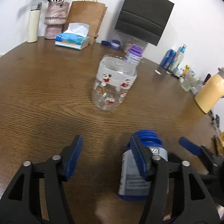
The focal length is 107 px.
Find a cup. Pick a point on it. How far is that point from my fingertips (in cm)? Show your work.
Where the fingertips would meet: at (105, 137), depth ≈ 13.1 cm
Cup: at (114, 82), depth ≈ 15.6 cm
Ahead = object depth - fingertip depth = 15.6 - 13.1 = 2.5 cm
Right of the fingertips ≈ 1.4 cm
Down from the fingertips ≈ -7.5 cm
Straight-line distance = √(ahead² + right² + down²) = √(2.5² + 1.4² + (-7.5)²) = 8.0 cm
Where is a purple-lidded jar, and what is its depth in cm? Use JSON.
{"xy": [134, 55], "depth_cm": 35.5}
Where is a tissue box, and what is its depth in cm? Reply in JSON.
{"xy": [72, 39], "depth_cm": 35.8}
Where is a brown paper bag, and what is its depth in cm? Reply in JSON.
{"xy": [88, 19], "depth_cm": 40.2}
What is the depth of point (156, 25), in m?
0.38
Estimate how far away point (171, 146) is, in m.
0.20
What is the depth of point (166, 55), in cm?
62.2
